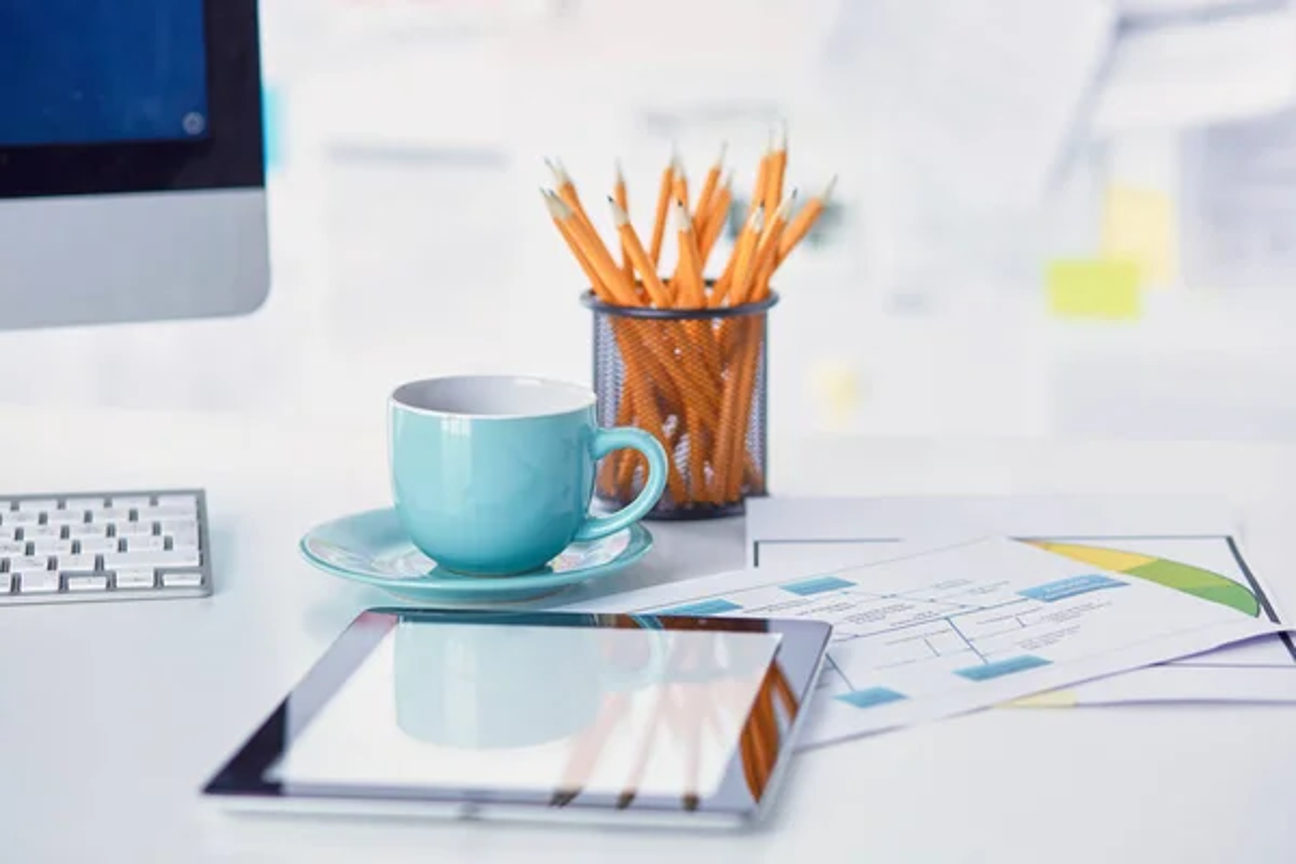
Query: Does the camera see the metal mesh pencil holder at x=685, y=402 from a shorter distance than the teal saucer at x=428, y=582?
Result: no
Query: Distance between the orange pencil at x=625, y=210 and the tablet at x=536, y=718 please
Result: 358 mm
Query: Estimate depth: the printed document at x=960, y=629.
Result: 1048 mm
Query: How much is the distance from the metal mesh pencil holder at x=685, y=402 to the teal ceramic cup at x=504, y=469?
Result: 175 mm
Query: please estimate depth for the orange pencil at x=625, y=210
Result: 1220 mm
